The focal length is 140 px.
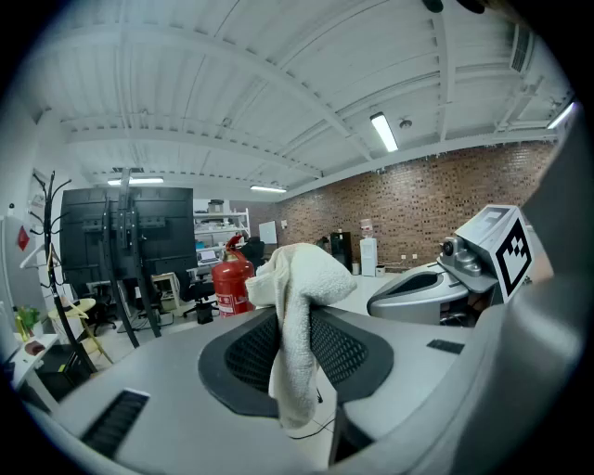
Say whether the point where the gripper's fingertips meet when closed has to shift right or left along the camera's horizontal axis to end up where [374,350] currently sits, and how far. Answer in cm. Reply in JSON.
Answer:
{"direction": "right", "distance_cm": 2.7}

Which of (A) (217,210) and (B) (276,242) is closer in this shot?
(A) (217,210)

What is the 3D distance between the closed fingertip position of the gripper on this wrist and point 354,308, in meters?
2.159

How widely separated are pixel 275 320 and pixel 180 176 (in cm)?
412.6

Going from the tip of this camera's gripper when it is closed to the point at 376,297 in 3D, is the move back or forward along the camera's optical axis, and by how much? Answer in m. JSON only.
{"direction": "forward", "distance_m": 0.027}

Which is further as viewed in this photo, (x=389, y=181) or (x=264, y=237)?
(x=264, y=237)

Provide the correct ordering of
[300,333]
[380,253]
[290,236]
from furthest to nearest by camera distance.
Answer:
[290,236], [380,253], [300,333]

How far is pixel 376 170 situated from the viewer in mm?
2910

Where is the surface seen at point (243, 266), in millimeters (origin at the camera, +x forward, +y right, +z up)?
(380, -138, -97)

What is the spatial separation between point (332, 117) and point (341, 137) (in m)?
0.840

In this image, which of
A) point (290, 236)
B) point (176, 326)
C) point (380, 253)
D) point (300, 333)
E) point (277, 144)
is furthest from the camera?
point (290, 236)

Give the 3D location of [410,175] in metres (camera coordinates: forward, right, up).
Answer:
(2.382, 2.567, 1.235)

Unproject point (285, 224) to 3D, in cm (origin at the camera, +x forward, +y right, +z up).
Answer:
(513.2, -25.6, 31.6)

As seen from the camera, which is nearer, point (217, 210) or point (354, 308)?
point (354, 308)

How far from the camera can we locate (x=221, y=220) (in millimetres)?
3731

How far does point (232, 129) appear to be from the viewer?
183.7 centimetres

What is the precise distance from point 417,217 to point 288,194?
3.911 m

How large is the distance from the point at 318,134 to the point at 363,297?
294.8cm

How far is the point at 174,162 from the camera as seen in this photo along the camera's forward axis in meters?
2.281

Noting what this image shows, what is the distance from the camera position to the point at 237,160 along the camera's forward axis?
2880mm

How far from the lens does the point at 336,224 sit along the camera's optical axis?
3759 millimetres

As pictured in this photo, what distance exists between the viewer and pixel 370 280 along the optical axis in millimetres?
2643

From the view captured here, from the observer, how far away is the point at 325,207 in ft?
12.997

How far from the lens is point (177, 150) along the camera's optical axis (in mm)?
1965

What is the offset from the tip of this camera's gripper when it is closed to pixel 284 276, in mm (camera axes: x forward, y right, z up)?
(-16, -13, 23)

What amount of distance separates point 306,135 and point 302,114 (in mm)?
527

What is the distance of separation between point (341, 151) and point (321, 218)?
1.901 meters
